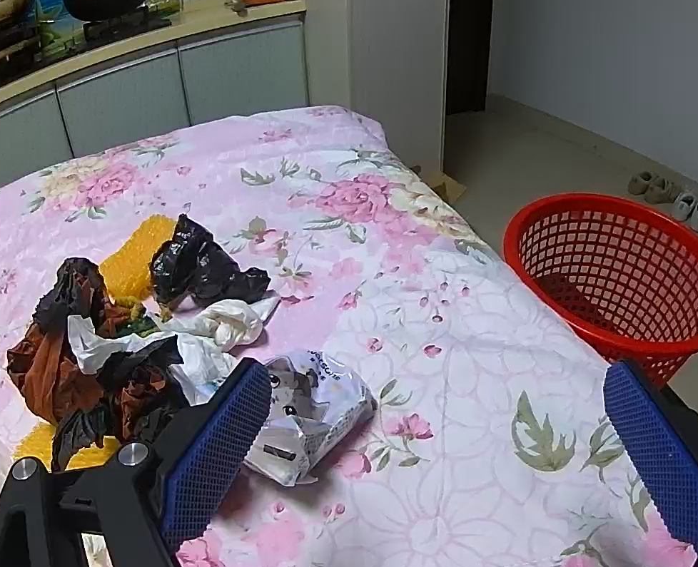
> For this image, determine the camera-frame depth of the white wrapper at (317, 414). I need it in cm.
Around 19.4cm.
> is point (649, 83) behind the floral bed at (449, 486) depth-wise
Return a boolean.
True
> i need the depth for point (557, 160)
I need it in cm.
Around 185.6cm.
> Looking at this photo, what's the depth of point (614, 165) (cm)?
Around 178.2cm.
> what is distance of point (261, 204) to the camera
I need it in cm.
Around 37.7cm.
